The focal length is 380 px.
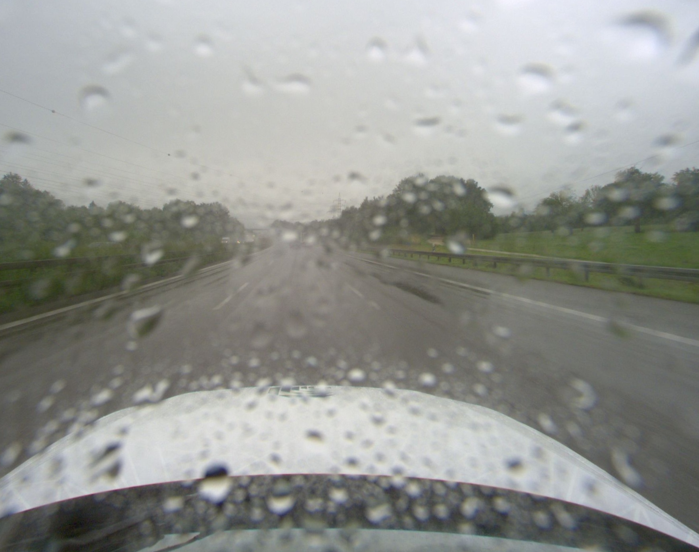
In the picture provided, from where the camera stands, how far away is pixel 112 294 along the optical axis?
430 inches

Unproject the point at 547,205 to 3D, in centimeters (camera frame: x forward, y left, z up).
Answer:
(7570, -3533, 1312)

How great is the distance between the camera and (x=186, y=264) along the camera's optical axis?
21721 mm

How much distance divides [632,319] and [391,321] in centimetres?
448

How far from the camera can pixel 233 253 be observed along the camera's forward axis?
3867cm

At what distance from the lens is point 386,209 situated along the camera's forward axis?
7650cm

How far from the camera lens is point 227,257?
33886 mm

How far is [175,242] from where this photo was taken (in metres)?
26.7

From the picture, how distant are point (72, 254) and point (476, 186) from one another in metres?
78.7

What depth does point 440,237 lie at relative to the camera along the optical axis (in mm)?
27953

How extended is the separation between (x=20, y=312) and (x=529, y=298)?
12.3 m

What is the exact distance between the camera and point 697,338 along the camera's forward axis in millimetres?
6646

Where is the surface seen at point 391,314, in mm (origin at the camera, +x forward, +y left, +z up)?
(8323, -786, -750)

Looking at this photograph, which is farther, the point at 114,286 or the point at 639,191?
the point at 639,191

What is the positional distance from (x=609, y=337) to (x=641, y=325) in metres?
1.45

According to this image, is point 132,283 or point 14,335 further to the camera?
point 132,283

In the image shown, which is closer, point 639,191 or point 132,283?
point 132,283

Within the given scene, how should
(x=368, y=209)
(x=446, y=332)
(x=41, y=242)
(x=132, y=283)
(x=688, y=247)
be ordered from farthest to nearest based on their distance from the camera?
(x=368, y=209), (x=688, y=247), (x=132, y=283), (x=41, y=242), (x=446, y=332)

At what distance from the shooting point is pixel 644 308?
9.00 meters

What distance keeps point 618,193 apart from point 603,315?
6884cm

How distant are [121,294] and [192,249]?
43.0 feet

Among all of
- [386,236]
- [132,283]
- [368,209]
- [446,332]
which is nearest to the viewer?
[446,332]

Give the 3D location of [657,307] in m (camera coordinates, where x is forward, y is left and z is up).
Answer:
(9.41, -6.47, -0.60)
